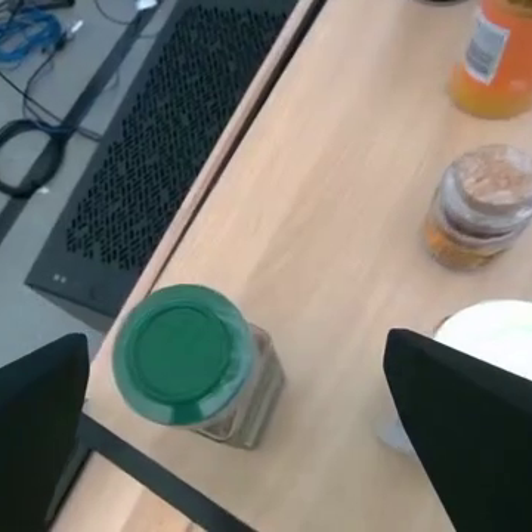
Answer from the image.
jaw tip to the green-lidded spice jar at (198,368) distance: 0.036 m
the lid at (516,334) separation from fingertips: 0.076 m
